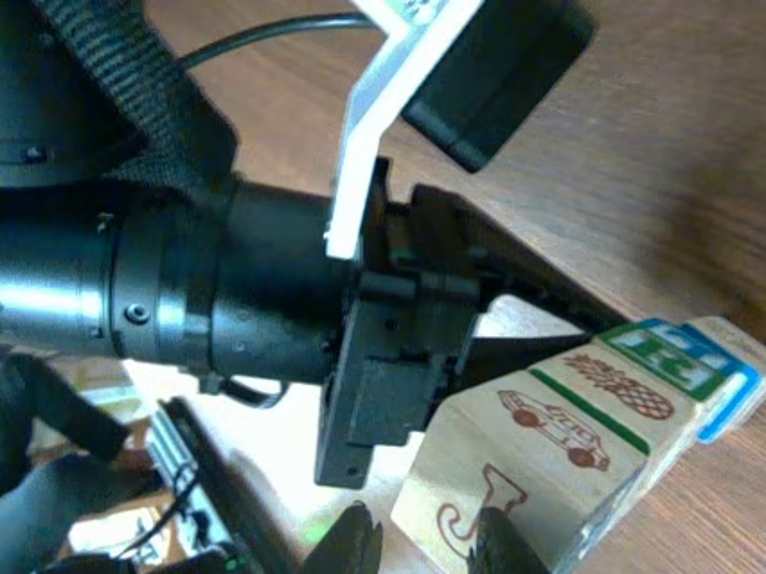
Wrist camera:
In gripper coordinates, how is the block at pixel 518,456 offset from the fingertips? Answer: Right 1.7 cm, up 0.9 cm, forward 1.0 cm.
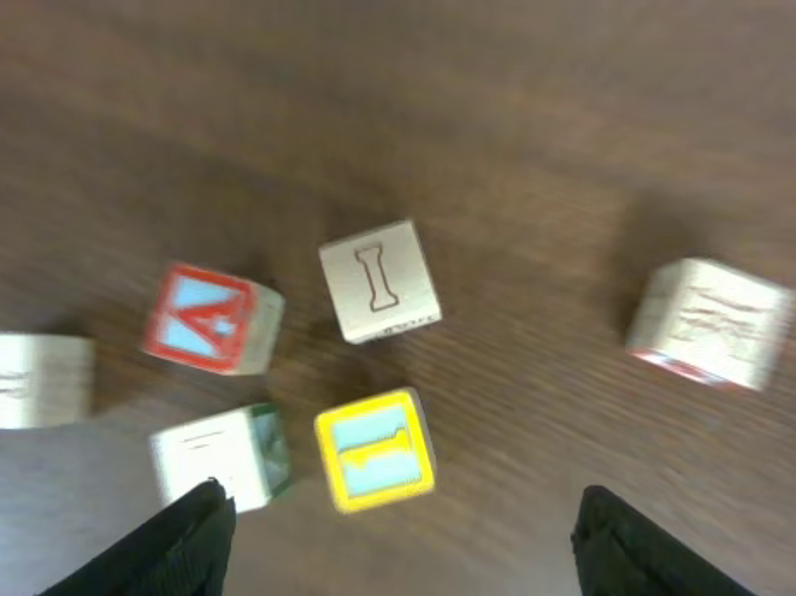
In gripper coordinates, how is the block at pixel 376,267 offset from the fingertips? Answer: Left 0.8 cm, up 1.1 cm, forward 8.9 cm.
